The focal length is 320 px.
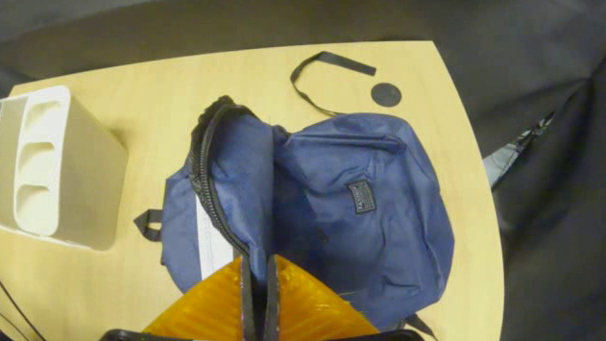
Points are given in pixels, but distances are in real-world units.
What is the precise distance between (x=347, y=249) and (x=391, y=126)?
200 mm

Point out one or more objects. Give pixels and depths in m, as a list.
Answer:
- tabletop (109, 273): 0.401 m
- bag (360, 207): 0.405 m
- shelf (48, 168): 0.304 m

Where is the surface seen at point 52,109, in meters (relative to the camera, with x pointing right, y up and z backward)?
(-0.348, 0.083, -0.322)

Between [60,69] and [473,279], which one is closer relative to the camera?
[473,279]

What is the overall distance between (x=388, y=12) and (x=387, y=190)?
0.351 m

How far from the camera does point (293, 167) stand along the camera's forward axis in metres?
0.420

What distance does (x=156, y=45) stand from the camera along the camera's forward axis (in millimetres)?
523

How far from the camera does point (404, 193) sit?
40.6 centimetres

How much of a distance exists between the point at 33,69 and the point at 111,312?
26.65 inches

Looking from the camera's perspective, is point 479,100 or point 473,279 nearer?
point 473,279

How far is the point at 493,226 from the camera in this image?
41.2cm

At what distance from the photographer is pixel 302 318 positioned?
0.099 meters

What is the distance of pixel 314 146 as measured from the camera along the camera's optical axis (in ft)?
1.395

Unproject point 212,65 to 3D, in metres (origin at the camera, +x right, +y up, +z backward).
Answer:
(-0.174, 0.229, -0.555)

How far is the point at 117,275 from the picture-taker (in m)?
0.400

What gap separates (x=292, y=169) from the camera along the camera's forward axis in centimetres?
41.9

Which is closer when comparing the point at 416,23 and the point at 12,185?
the point at 12,185

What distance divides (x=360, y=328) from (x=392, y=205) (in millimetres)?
326
